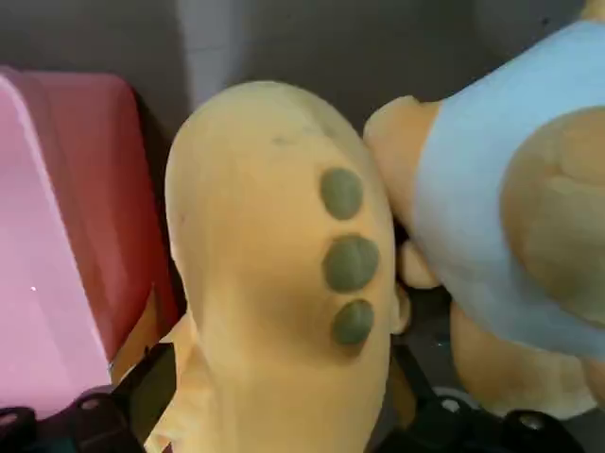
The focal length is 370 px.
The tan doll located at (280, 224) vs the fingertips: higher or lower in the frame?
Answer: higher
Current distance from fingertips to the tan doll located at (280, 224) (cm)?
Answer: 5.7 cm
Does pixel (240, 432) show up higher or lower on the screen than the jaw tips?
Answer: lower
